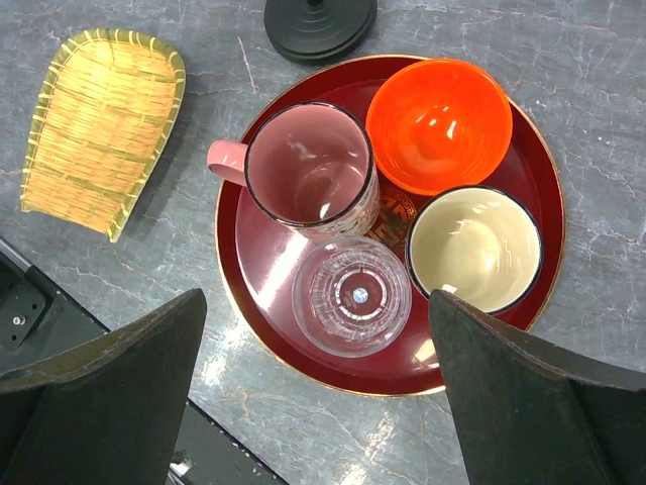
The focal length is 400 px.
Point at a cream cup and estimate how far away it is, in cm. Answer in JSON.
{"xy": [474, 248], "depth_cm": 33.5}
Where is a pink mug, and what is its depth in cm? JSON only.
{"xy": [308, 167], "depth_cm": 35.2}
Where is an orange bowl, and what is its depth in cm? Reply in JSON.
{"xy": [439, 121], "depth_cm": 33.1}
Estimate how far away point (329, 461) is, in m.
0.35
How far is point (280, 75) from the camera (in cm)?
40.6
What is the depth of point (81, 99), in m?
0.43
